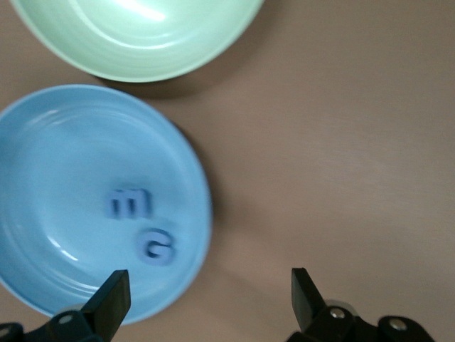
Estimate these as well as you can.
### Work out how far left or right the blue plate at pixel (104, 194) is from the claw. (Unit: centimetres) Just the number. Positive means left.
9.8

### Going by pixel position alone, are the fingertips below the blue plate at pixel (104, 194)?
yes

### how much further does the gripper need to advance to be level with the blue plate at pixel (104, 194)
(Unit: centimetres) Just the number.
8.4

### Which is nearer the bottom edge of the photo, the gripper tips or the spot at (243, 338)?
the spot at (243, 338)

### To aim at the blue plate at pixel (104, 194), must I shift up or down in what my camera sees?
up

